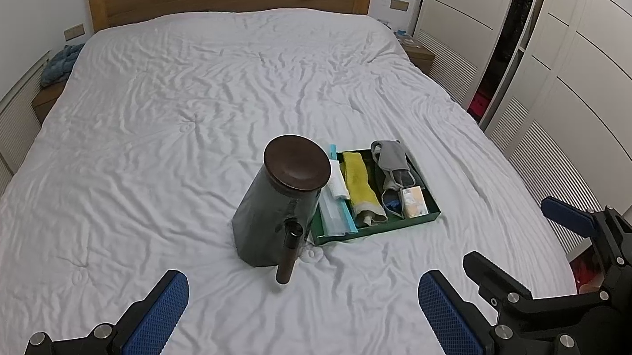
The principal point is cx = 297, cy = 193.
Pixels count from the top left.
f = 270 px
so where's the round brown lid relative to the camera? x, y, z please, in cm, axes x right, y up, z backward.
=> (-0.9, 4.1, -33.6)
